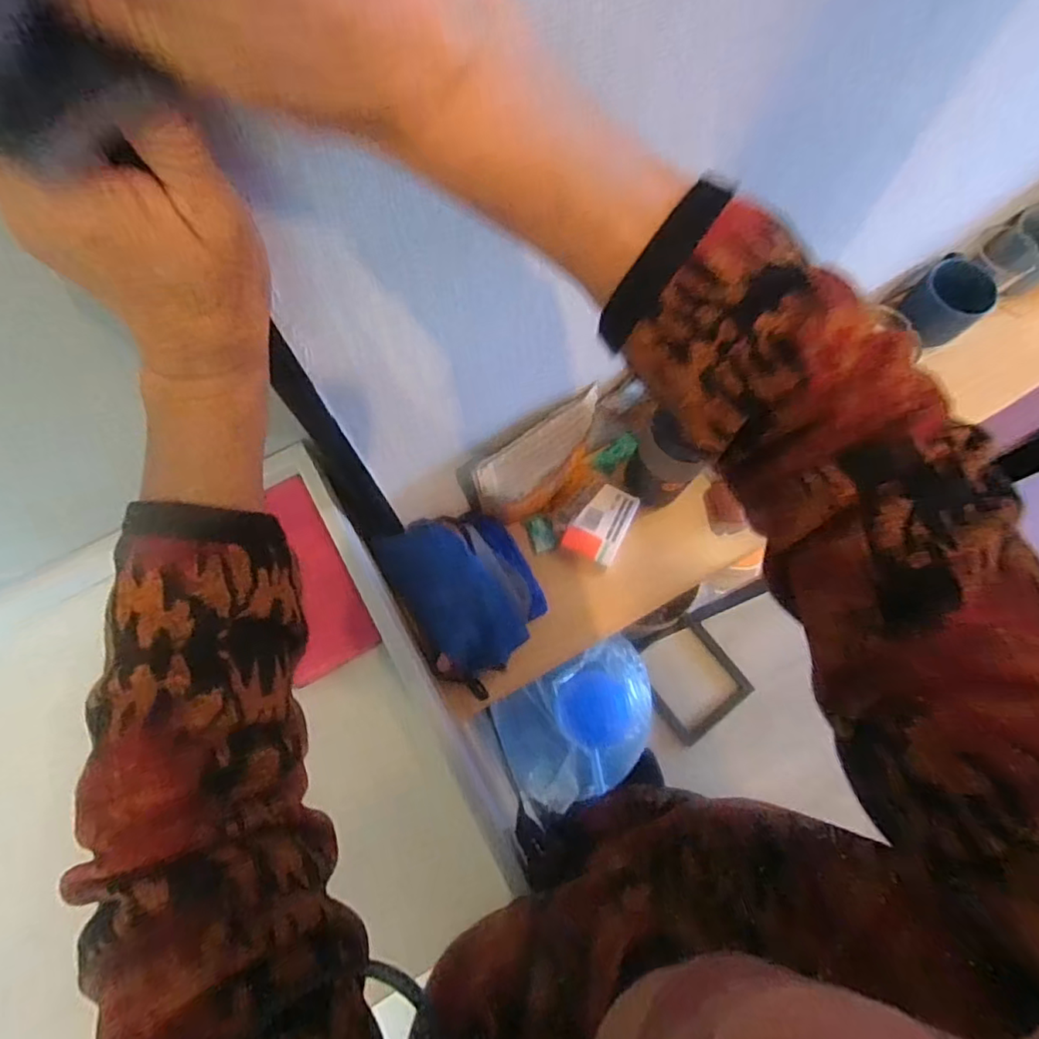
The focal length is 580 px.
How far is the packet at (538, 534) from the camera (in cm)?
64.4
